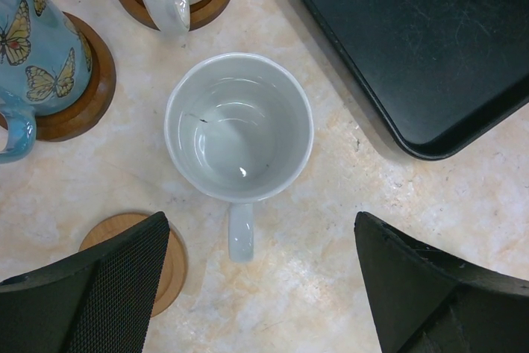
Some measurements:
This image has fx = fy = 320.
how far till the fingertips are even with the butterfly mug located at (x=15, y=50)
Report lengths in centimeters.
9.0 centimeters
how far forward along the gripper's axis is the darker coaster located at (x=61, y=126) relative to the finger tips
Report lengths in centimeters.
12.0 centimeters
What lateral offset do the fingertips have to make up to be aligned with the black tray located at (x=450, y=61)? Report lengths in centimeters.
17.6 centimeters to the right
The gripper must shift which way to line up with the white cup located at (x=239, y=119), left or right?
left
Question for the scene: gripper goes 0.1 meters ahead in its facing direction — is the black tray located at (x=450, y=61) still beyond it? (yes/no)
yes
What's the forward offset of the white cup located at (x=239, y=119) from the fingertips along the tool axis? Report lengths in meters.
0.139 meters
